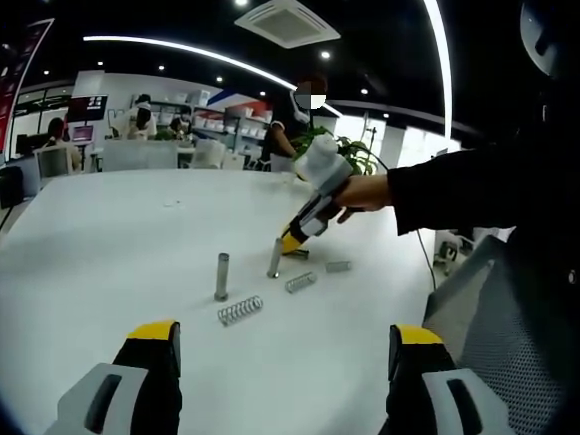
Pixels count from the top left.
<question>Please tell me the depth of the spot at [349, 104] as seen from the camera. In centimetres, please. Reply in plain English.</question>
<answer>Around 479.8cm.</answer>
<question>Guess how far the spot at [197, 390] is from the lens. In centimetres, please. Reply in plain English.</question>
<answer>The depth is 11.2cm.</answer>
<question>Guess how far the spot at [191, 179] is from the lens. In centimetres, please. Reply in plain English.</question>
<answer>Looks like 84.5cm.</answer>
